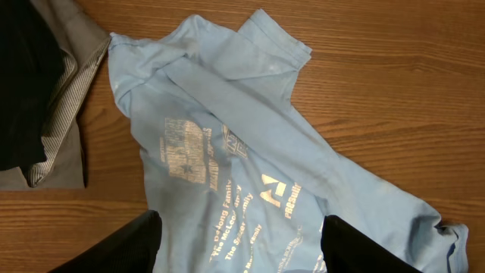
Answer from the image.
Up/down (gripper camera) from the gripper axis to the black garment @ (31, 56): up
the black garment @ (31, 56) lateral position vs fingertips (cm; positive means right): -17.5
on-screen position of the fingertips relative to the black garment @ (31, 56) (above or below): below
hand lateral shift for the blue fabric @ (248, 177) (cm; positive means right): 0.8
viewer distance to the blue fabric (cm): 35.0
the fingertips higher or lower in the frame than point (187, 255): higher
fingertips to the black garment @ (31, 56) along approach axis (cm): 14.0
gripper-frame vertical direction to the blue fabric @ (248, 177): down
